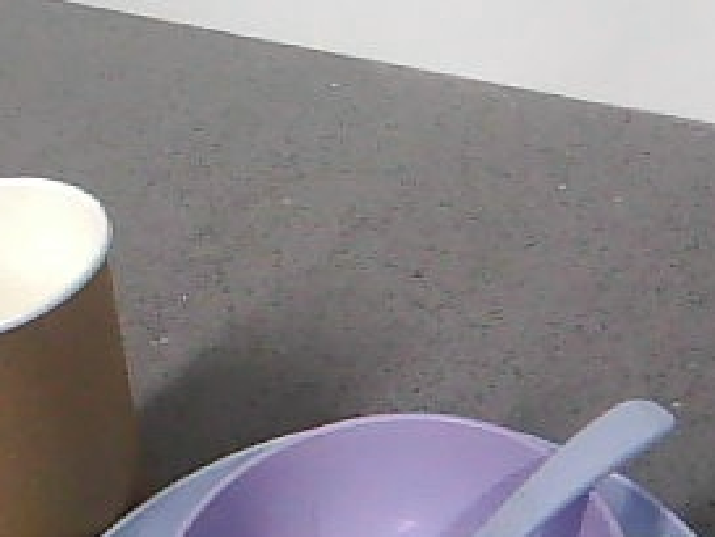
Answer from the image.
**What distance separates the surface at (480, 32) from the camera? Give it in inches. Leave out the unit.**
28.8

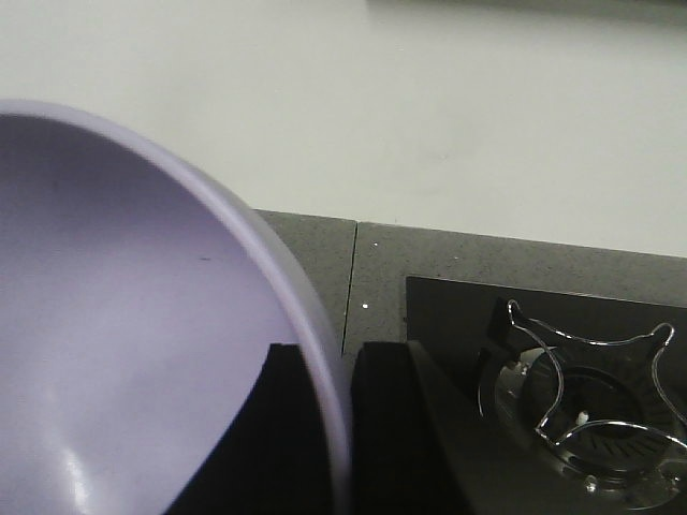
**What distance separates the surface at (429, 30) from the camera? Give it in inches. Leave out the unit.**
22.0

